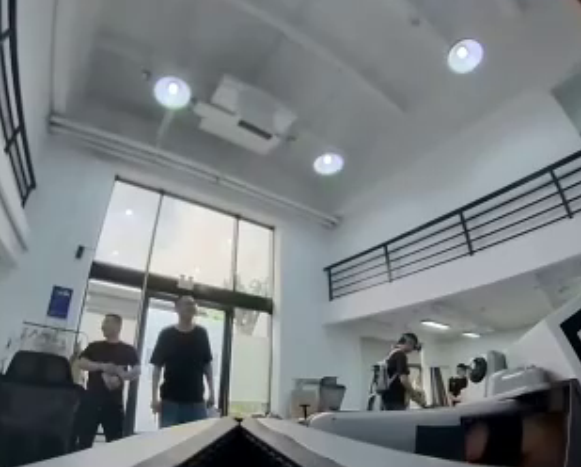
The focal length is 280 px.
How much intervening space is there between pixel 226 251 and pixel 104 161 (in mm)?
2826

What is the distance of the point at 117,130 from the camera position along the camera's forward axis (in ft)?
14.86

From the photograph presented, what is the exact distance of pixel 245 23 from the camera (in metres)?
4.01

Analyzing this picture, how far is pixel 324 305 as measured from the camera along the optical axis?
6071 millimetres

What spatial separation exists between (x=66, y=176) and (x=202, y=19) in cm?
327.1

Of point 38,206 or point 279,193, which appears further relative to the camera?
point 279,193

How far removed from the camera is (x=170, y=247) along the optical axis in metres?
4.67

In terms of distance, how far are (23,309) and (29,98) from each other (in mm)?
2786

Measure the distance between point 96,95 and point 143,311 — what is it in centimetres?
412.2

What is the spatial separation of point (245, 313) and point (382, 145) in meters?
4.62

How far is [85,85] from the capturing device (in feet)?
13.51

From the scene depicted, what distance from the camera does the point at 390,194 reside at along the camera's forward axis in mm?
5884

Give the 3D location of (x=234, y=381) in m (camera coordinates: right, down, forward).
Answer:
(-0.912, 2.535, 4.375)

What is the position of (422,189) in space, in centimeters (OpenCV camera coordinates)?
(246.5, -86.0, 532.1)

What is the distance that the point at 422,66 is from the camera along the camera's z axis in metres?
4.70

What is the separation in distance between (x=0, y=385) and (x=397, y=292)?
203.80 inches

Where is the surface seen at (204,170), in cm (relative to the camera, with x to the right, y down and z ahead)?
(-154.7, -119.0, 505.5)

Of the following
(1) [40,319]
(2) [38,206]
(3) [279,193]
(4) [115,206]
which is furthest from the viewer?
(3) [279,193]

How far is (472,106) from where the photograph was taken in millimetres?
5040

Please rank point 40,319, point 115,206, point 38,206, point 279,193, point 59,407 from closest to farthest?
point 59,407
point 40,319
point 38,206
point 115,206
point 279,193

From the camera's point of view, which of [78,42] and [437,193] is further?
[437,193]

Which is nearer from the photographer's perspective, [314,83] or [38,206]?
[38,206]

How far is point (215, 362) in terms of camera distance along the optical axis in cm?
431.3
